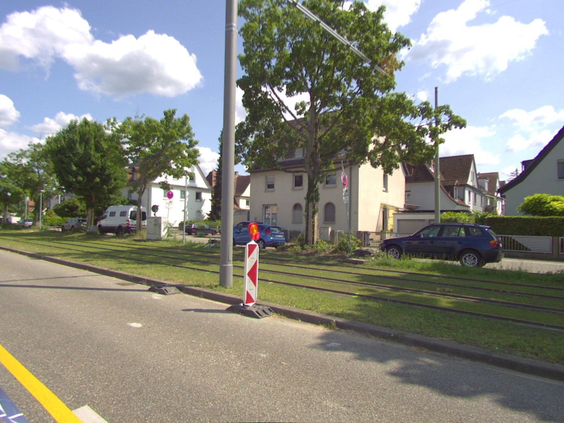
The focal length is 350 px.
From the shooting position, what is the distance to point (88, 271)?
10424 mm

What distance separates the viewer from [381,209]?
3174 cm

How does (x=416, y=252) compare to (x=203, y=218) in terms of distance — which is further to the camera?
(x=203, y=218)

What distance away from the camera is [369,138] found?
15.6 metres

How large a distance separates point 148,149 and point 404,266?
24.7 m

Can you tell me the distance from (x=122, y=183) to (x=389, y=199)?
25950mm

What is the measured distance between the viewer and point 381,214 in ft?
104

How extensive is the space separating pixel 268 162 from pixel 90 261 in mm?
10769

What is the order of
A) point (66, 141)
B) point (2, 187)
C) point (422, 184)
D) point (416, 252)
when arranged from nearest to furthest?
1. point (416, 252)
2. point (66, 141)
3. point (422, 184)
4. point (2, 187)

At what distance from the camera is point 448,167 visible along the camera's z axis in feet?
153

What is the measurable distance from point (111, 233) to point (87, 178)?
5534 mm

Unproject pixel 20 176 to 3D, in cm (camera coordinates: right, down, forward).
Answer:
(-3581, -470, 4658)

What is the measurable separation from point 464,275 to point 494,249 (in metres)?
2.74

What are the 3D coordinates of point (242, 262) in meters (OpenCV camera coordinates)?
(-1.53, 1.90, 13.60)

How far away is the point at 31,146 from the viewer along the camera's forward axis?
4344 cm

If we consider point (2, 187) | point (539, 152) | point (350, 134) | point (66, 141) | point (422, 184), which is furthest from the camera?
point (2, 187)

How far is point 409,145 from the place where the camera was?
13.7 meters

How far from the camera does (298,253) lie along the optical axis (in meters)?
16.5

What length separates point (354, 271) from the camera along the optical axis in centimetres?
1154

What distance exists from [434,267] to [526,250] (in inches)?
389

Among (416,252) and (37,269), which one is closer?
(37,269)

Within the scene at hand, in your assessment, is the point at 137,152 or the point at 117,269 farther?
the point at 137,152

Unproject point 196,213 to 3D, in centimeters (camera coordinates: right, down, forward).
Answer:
(-1319, 23, 5379)
